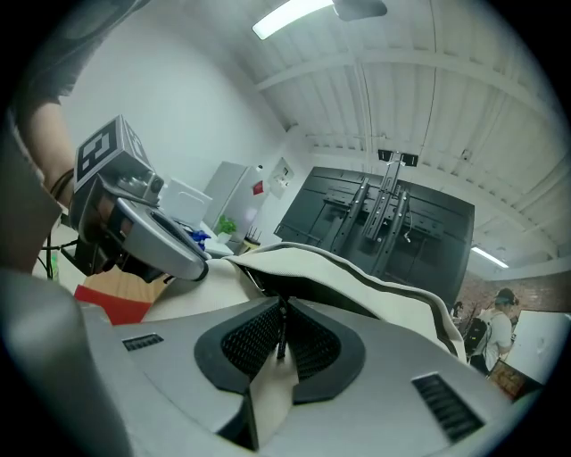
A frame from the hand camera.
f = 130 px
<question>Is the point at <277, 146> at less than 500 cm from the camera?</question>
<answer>yes</answer>
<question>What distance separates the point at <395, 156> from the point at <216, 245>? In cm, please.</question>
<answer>About 131.1 cm apart.</answer>
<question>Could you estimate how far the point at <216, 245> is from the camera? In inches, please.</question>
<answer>It's about 35.0 in away.</answer>
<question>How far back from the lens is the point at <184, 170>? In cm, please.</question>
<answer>Roughly 135.1 cm from the viewpoint.</answer>
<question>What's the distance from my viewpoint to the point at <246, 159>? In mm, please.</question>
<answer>I'd say 1870 mm.</answer>
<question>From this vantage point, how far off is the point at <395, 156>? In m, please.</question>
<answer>It's 0.625 m away.</answer>
